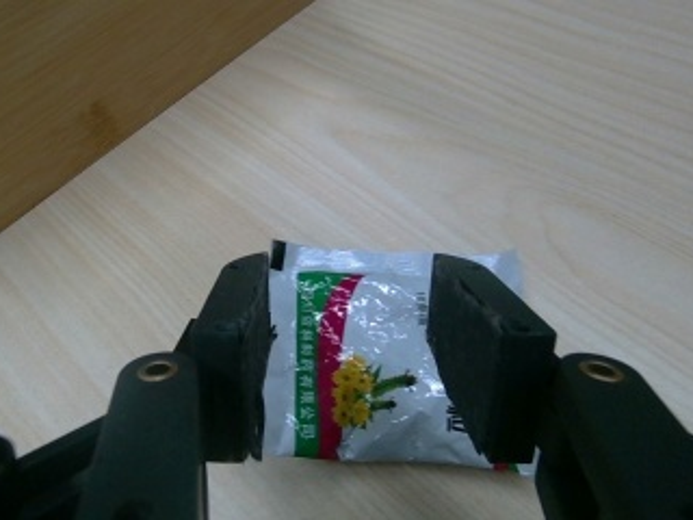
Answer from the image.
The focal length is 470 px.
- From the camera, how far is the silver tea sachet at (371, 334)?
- 5.7 inches
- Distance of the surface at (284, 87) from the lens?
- 8.6 inches
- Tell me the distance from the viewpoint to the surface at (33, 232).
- 7.2 inches
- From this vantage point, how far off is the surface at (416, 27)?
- 9.3 inches
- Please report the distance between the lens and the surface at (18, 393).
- 5.8 inches
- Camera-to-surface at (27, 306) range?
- 6.5 inches
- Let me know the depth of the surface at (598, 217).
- 6.8 inches
